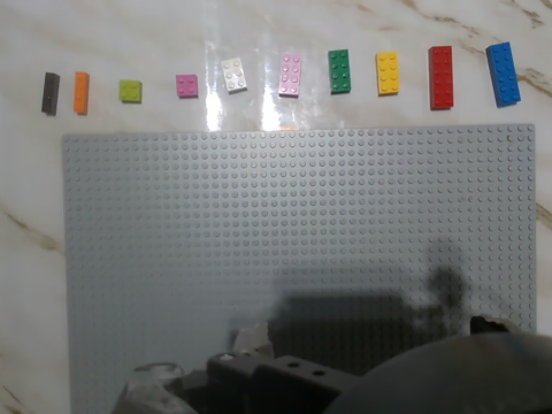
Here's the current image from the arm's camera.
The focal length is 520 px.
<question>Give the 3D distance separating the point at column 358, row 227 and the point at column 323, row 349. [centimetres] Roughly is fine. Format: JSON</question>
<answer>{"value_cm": 10}</answer>
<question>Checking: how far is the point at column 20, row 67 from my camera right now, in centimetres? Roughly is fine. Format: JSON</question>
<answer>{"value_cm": 42}</answer>
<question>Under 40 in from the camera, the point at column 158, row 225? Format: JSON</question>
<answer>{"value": true}</answer>
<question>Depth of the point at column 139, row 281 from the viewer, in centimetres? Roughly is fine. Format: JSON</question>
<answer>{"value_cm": 43}</answer>
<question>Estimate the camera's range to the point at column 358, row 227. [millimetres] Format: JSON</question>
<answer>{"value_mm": 423}</answer>
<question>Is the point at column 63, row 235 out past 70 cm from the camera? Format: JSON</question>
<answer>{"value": false}</answer>
